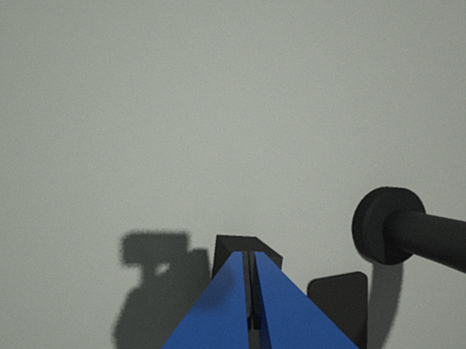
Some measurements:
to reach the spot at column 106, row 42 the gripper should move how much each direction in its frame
Left: 0.111 metres, up: 0.091 metres and forward: 0.162 metres
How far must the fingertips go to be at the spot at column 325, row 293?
Around 0.217 metres
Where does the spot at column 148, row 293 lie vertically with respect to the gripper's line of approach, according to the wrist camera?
Down: 0.120 metres
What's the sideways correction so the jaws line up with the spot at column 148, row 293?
Left: 0.086 metres
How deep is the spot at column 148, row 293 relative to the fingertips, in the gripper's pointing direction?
Around 0.092 metres
